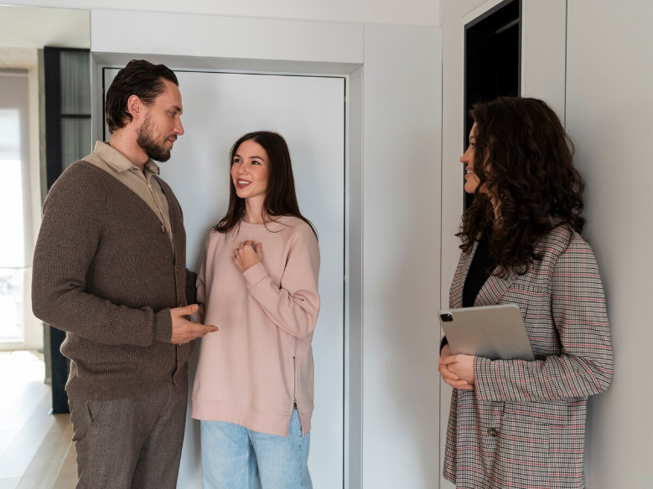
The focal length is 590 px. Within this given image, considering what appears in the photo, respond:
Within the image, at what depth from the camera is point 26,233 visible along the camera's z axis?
2.13 meters

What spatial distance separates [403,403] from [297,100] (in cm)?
133

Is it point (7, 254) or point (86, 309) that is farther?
point (7, 254)

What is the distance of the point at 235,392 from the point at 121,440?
0.41 m

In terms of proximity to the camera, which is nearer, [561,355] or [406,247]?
[561,355]

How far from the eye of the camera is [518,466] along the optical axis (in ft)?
4.66

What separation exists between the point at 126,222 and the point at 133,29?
867mm

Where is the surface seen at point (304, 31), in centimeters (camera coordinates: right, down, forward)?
(-8, -82, 227)

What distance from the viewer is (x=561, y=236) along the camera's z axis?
1413mm

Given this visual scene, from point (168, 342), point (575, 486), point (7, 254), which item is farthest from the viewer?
point (7, 254)

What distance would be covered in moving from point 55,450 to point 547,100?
2085 mm

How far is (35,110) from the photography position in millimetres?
2114

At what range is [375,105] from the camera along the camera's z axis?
2.34 meters

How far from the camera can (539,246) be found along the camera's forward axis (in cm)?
143

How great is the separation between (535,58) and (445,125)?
1.97 feet

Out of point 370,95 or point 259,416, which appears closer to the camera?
point 259,416

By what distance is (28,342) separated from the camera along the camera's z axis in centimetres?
215

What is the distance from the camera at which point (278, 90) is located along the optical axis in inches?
96.2

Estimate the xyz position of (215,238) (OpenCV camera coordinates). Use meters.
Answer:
(-0.40, -0.02, 2.11)

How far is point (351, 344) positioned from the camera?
2513 mm

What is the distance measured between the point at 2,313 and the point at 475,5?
2041mm

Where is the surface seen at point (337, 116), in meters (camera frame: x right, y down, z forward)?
(0.05, -0.54, 2.50)

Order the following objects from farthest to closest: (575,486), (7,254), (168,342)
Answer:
1. (7,254)
2. (168,342)
3. (575,486)
